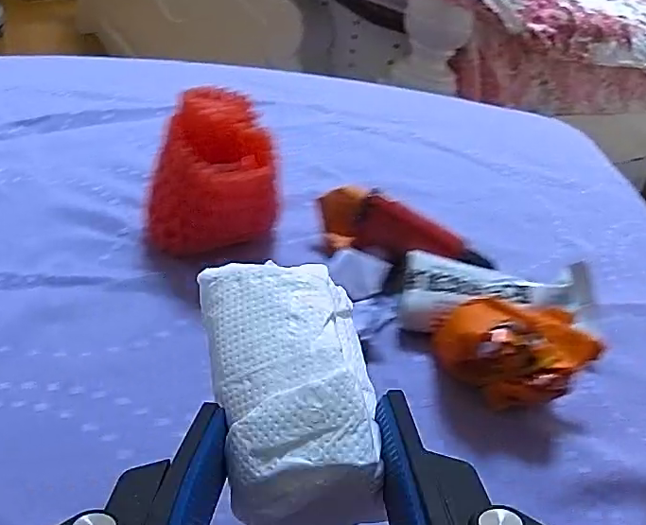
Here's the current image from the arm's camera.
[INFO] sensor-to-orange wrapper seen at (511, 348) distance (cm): 19.9
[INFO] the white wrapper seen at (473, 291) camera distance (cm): 24.4
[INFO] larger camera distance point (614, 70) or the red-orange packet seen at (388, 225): point (614, 70)
